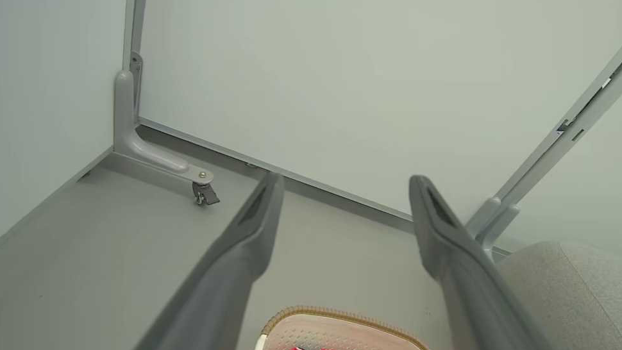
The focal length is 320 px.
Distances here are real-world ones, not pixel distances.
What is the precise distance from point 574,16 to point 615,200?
1.815 ft

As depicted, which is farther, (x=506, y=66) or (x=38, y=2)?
(x=506, y=66)

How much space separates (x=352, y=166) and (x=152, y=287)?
0.503m

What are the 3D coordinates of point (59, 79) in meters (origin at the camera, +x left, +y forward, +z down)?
(0.357, 0.459, -0.137)

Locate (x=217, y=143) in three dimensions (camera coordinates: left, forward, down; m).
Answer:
(0.234, 0.812, -0.079)

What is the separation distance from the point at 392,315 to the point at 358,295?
0.089 meters

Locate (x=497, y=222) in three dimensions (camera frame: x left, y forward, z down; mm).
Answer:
(-532, 853, 135)

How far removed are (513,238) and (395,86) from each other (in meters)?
0.618

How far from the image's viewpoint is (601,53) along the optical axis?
23.41 inches

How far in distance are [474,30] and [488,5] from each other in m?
0.050

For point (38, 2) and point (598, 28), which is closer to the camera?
point (38, 2)

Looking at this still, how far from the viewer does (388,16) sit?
60.4cm

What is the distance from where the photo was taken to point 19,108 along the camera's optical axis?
0.411 metres

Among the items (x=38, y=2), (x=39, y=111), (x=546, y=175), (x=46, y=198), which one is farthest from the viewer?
(x=546, y=175)

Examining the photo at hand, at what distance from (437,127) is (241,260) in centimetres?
73.6

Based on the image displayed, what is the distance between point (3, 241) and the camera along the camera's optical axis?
472mm

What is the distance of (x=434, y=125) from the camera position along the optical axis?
0.725 m

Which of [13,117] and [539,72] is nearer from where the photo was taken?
[13,117]

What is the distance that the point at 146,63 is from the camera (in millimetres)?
707

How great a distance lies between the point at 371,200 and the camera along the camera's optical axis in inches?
34.20

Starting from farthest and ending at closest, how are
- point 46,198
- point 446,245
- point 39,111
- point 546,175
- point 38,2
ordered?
1. point 546,175
2. point 46,198
3. point 39,111
4. point 38,2
5. point 446,245

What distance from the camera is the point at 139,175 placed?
76.0 cm

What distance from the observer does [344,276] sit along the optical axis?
2.430 feet
